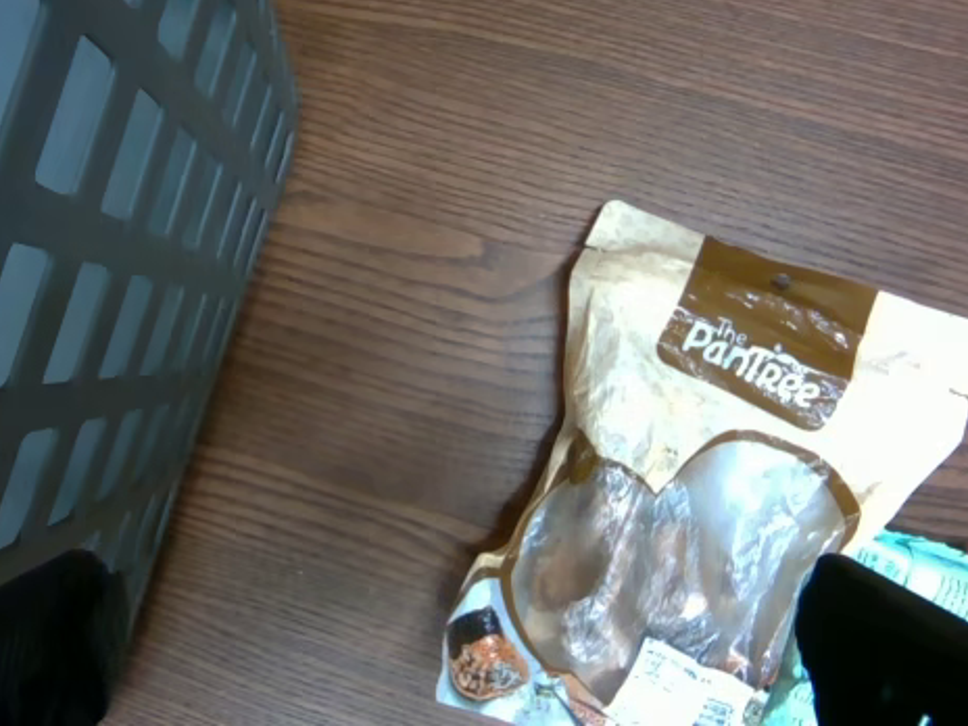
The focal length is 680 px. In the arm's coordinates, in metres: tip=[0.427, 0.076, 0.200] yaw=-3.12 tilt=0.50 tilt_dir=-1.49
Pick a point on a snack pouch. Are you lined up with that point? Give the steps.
Snack pouch: pixel (962, 581)
Going straight down, the gripper lands at: (450, 450)
Error right in the picture ≈ 0.201 m
Error up in the picture ≈ -0.045 m
Picture right, in the arm's axes = (cos(yaw), sin(yaw)) = (cos(-3.12), sin(-3.12)) = (-1.000, -0.022)
Picture up, in the arm's axes = (-sin(yaw), cos(yaw)) = (0.022, -1.000)
Move = error right × picture right + error up × picture up = 0.201 × (-1.000, -0.022) + (-0.045) × (0.022, -1.000) = (-0.202, 0.041) m
Target = tip + move = (0.427, 0.076) + (-0.202, 0.041) = (0.225, 0.117) m
Length of the move = √((-0.202)² + 0.041²) = 0.206 m
Lined up (within 0.02 m)? 0.206 ≥ 0.02, so no
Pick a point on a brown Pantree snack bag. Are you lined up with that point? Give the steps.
Brown Pantree snack bag: pixel (772, 384)
Going straight down, the gripper lands at: (450, 450)
Error right in the picture ≈ 0.125 m
Error up in the picture ≈ 0.030 m
Picture right, in the arm's axes = (cos(yaw), sin(yaw)) = (cos(-3.12), sin(-3.12)) = (-1.000, -0.022)
Picture up, in the arm's axes = (-sin(yaw), cos(yaw)) = (0.022, -1.000)
Move = error right × picture right + error up × picture up = 0.125 × (-1.000, -0.022) + 0.030 × (0.022, -1.000) = (-0.124, -0.033) m
Target = tip + move = (0.427, 0.076) + (-0.124, -0.033) = (0.303, 0.043) m
Length of the move = √((-0.124)² + (-0.033)²) = 0.128 m
Lined up (within 0.02 m)? 0.128 ≥ 0.02, so no
